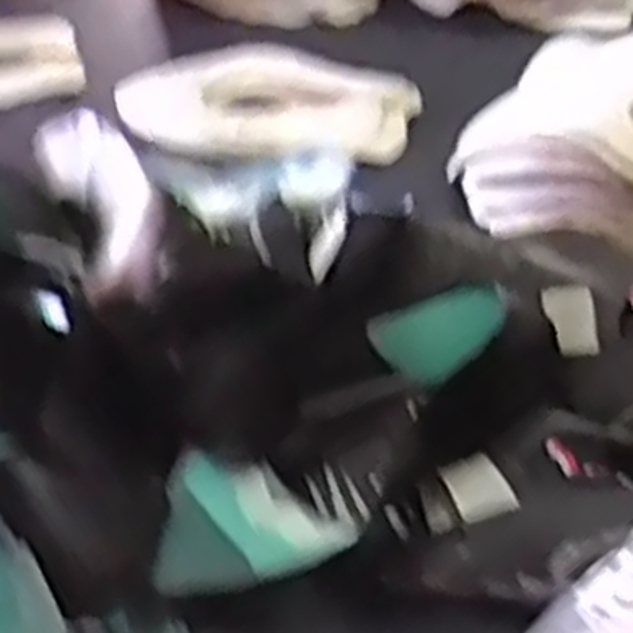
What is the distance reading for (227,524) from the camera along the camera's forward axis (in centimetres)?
65.7

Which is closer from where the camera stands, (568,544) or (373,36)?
(568,544)

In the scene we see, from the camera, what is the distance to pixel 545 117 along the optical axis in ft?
3.35

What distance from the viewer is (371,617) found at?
639 mm

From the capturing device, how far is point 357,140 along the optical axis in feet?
3.88

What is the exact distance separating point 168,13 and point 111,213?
88.0 centimetres

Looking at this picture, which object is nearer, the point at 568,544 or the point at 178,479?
the point at 568,544

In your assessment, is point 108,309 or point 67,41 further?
point 67,41

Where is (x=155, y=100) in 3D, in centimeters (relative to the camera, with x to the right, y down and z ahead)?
(-15.4, -20.8, 124.5)

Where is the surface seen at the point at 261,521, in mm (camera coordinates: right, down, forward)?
(-29, 110, 650)

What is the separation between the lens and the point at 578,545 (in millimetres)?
604

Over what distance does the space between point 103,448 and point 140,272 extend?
0.10 metres

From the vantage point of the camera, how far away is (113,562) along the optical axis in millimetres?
634

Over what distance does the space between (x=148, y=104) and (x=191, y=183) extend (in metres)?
0.42

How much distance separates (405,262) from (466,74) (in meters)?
0.49

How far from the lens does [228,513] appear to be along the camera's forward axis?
0.66 meters

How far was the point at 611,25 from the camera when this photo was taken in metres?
1.41

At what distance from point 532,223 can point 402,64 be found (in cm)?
40.6

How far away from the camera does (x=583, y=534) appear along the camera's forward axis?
607 millimetres

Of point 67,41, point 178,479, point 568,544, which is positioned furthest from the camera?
point 67,41

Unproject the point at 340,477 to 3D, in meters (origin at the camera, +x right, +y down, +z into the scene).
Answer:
(0.014, 0.092, 0.693)

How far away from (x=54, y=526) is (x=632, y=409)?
13.38 inches

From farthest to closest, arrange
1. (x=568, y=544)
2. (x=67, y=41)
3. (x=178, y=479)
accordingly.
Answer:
(x=67, y=41) > (x=178, y=479) > (x=568, y=544)
